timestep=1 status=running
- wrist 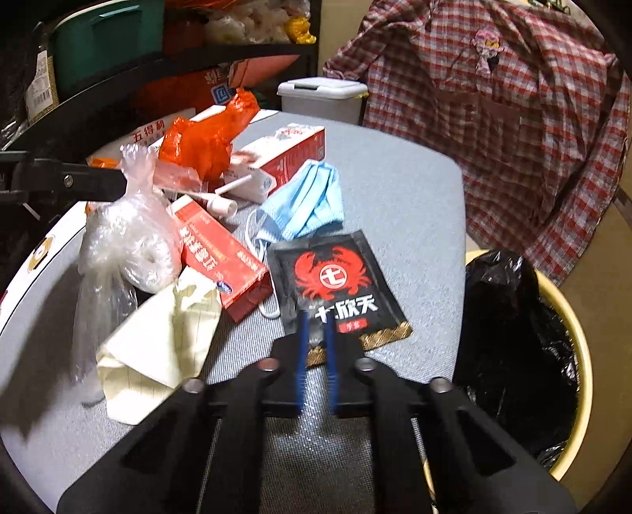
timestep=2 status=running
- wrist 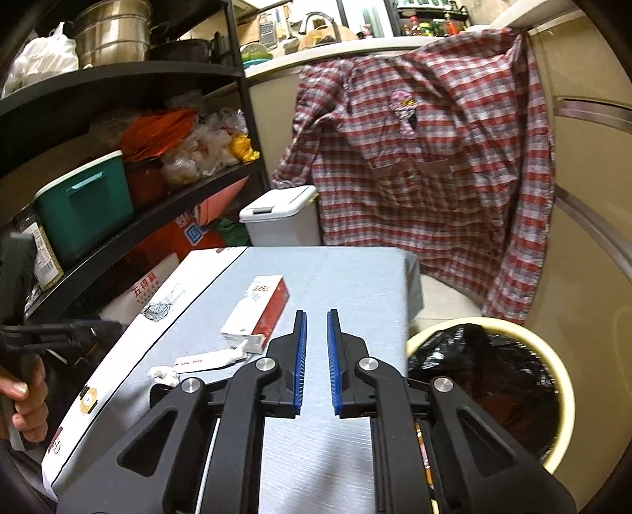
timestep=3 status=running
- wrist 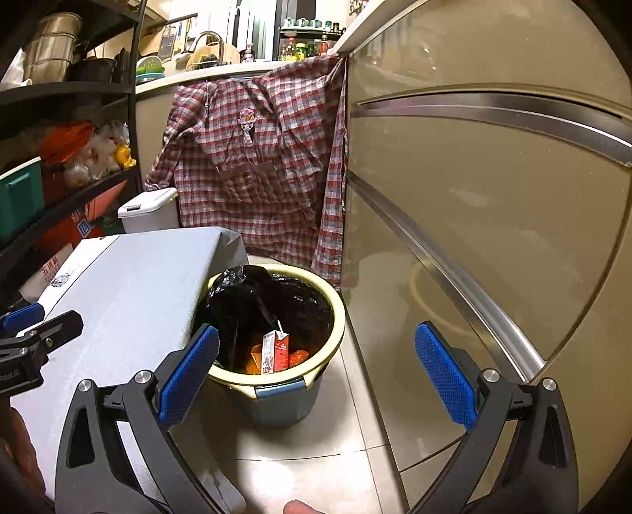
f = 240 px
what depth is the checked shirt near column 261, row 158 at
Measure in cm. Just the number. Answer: 78.3
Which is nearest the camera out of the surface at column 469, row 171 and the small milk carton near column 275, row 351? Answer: surface at column 469, row 171
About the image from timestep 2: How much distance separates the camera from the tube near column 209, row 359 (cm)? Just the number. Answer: 28.4
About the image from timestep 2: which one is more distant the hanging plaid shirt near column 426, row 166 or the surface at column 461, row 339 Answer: hanging plaid shirt near column 426, row 166
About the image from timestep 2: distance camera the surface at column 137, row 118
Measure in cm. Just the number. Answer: 41.9
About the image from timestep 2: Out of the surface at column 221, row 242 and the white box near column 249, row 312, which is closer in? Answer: white box near column 249, row 312
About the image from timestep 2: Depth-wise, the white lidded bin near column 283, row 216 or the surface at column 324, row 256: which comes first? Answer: surface at column 324, row 256
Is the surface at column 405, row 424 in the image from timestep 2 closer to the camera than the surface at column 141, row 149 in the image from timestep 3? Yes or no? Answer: yes
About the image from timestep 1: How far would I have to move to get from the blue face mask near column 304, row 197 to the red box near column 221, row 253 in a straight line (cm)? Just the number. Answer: 8.5
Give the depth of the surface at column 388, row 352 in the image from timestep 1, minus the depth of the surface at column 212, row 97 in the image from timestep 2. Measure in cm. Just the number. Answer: -61.8
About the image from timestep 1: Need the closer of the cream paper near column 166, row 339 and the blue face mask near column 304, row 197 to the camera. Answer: cream paper
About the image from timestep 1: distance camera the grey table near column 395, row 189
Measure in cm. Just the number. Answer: 24.1
